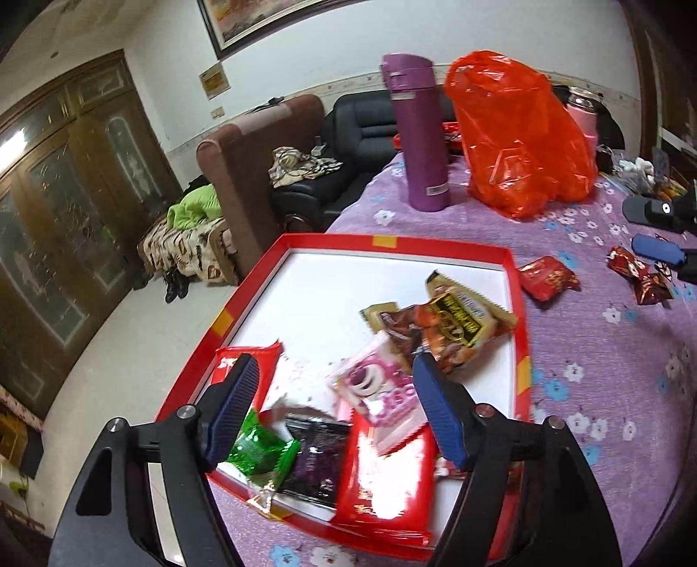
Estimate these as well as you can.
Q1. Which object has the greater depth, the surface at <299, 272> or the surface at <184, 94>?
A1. The surface at <184, 94>

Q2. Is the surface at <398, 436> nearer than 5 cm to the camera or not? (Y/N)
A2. N

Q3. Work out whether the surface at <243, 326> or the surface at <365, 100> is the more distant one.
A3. The surface at <365, 100>

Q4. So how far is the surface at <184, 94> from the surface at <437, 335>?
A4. 298 cm

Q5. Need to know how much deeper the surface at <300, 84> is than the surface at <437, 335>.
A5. 138 cm

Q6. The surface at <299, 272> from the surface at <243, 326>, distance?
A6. 9 cm

